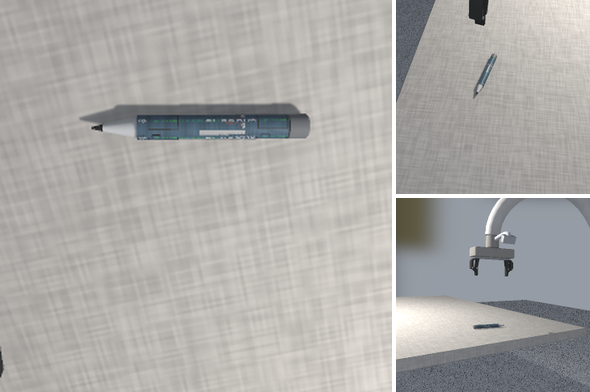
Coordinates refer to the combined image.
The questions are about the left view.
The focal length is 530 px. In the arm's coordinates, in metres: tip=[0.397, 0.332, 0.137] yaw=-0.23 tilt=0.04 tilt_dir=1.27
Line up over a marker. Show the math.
Marker: at (211, 126)
Going straight down, the gripper lands at: (188, 144)
Gap right in the image ≈ 0.010 m
Gap up in the image ≈ 0.013 m
Image right, in the arm's axes = (cos(yaw), sin(yaw)) = (cos(-0.23), sin(-0.23)) = (0.974, -0.228)
Image up, in the arm's axes = (-sin(yaw), cos(yaw)) = (0.228, 0.974)
Move = gap right × image right + gap up × image up = 0.010 × (0.974, -0.228) + 0.013 × (0.228, 0.974) = (0.013, 0.010) m
Goal = tip + move = (0.397, 0.332) + (0.013, 0.010) = (0.410, 0.342) m
Distance to move = √(0.013² + 0.010²) = 0.016 m
Lined up to begin with (within 0.02 m)? 0.016 < 0.02, so yes
